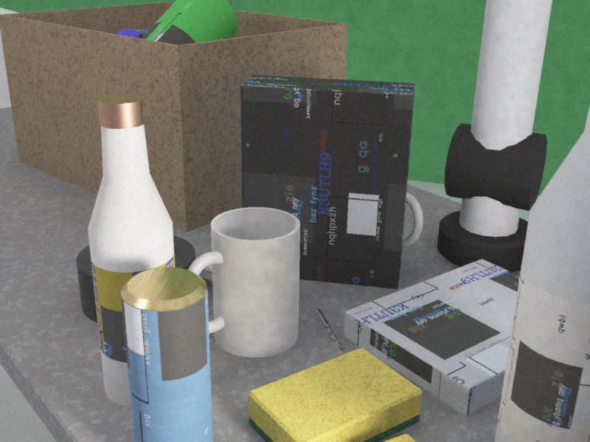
The sponge at <336, 402> nearer to the lens than the box at <332, 170>? Yep
The bottle at <124, 230> nearer to the lens than pixel <248, 183>? Yep
Pixel <231, 172> nearer to the lens than pixel <470, 144>? Nope
Pixel <271, 328> nearer to the lens than pixel <71, 127>? Yep
Pixel <161, 177> nearer to the lens than pixel <133, 22>? Yep
Distance, the bottle at <124, 230> to the sponge at <336, 402>, in cm? Tell me briefly. About 19.2 centimeters apart.
how far away is the box at <332, 170> from pixel <161, 177>
Give it in cm. Tell me briefly. They're about 25.7 centimeters apart.
Any idea how far pixel <248, 183> is from pixel <231, 172>, in cm? Tell me briefly. It's about 17.6 centimeters.
